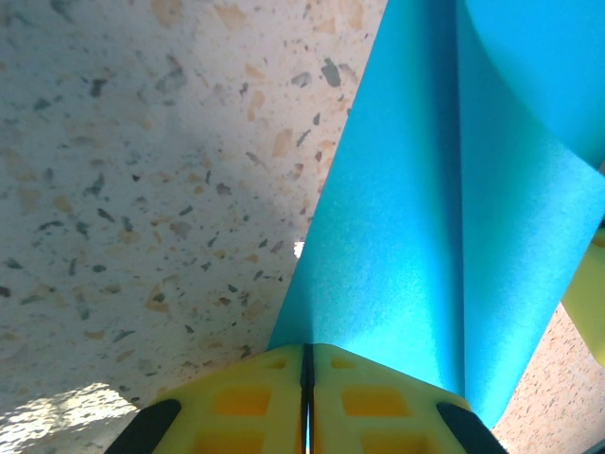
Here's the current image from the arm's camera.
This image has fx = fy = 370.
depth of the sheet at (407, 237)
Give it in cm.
9.0 cm.
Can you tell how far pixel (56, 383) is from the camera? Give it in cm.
6.6 cm.
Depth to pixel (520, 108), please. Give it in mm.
88 mm.
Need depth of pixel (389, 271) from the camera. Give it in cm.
9.2 cm.
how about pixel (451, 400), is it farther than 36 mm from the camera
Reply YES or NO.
YES.
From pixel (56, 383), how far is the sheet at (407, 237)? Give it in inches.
3.1 in.
